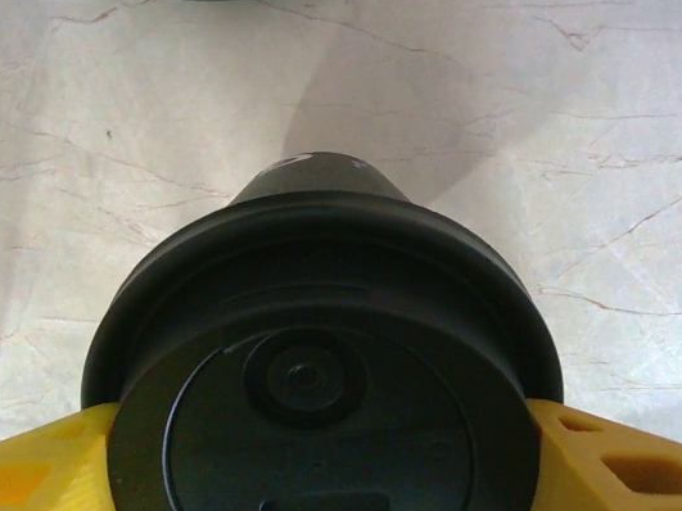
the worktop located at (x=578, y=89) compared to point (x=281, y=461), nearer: point (x=281, y=461)
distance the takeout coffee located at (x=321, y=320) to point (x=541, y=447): 1.6 inches
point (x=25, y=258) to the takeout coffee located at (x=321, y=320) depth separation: 6.8 inches
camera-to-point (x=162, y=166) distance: 8.7 inches
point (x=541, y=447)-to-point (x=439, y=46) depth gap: 4.5 inches
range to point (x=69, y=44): 8.1 inches
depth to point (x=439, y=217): 3.3 inches
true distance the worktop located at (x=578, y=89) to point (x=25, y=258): 10.3 inches
